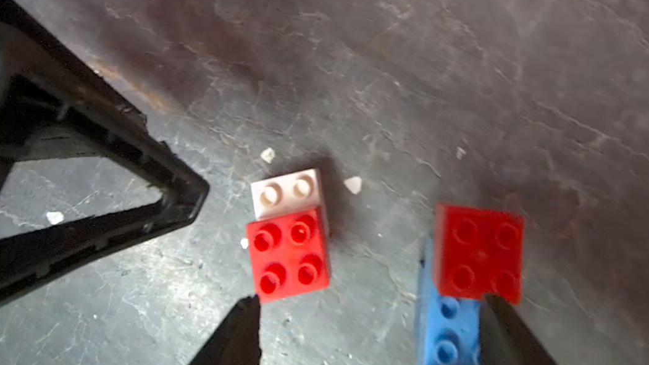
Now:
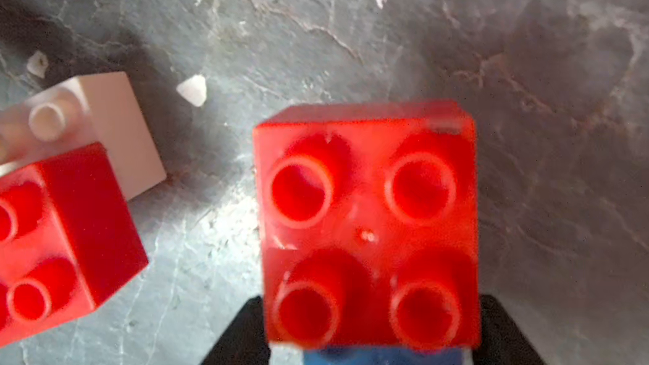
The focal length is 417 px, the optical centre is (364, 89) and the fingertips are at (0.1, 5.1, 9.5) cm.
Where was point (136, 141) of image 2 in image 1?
[323, 207]
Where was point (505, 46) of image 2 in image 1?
[518, 189]
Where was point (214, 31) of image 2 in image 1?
[370, 155]
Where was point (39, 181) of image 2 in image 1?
[313, 217]
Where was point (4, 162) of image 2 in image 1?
[273, 204]
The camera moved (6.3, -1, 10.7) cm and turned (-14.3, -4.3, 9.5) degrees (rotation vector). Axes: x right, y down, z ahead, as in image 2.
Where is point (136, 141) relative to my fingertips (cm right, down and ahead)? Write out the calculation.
Match in image 1: (323, 207)
Lens distortion: small
With the camera's turn undone = (323, 207) rotated by (14.3, 4.3, -9.5) degrees = (366, 102)
Shift in x = 366 - 136 = 230 px
Pixels from centre = 366 - 364 = 2 px
Depth = (focal length * move right - pixels from centre * move ahead) / shift = (417 * 6.3 - 2 * 10.7) / 230 = (2627.1 - 21.4) / 230 = 2605.7 / 230 = 11.3 cm
Right of the camera = (x - centre x) * depth / focal length = (136 - 364) * 11.3 / 417 = -6.2 cm
Down from the camera = (y - centre y) * depth / focal length = (141 - 89) * 11.3 / 417 = 1.4 cm
Offset = (right, down, depth) - fingertips = (-6.2, 1.4, 11.3) - (0.1, 5.1, 9.5) = (-6.3, -3.7, 1.8) cm
Would the fingertips close on that exact spot? no
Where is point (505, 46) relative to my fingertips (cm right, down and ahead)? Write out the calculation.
Match in image 1: (518, 189)
Lens distortion: small
With the camera's turn undone = (518, 189) rotated by (14.3, 4.3, -9.5) degrees = (557, 55)
Shift in x = 557 - 505 = 52 px
Pixels from centre = 557 - 364 = 193 px
Depth = (focal length * move right - pixels from centre * move ahead) / shift = (417 * 6.3 - 193 * 10.7) / 52 = (2627.1 - 2065.1) / 52 = 562 / 52 = 10.8 cm
Right of the camera = (x - centre x) * depth / focal length = (505 - 364) * 10.8 / 417 = 3.7 cm
Down from the camera = (y - centre y) * depth / focal length = (46 - 89) * 10.8 / 417 = -1.1 cm
Offset = (right, down, depth) - fingertips = (3.7, -1.1, 10.8) - (0.1, 5.1, 9.5) = (3.6, -6.2, 1.3) cm
Would the fingertips close on that exact spot? no
